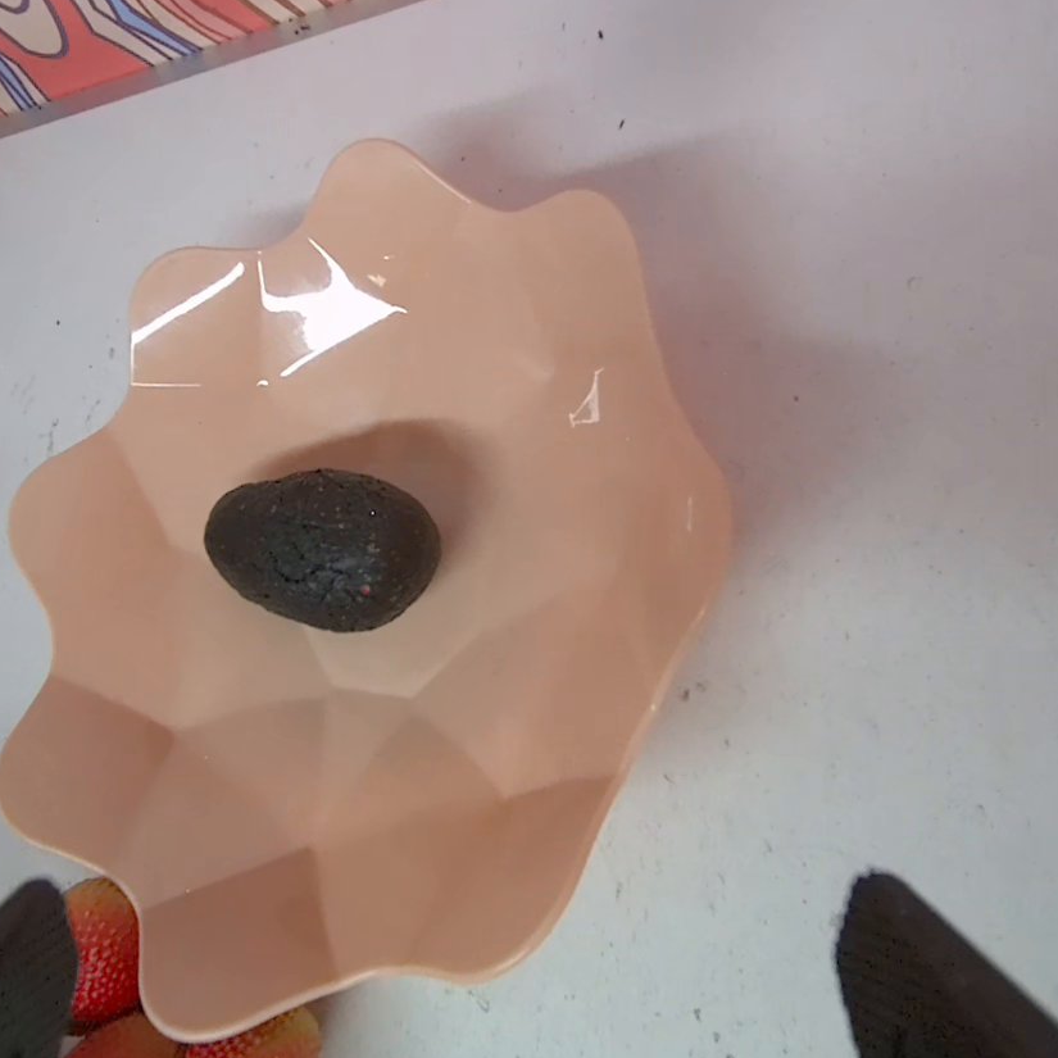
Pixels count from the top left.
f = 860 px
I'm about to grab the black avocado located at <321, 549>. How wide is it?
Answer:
5.0cm.
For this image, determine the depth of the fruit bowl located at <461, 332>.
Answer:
31.5cm.
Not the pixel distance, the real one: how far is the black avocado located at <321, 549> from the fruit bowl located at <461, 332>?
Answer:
9.1cm.
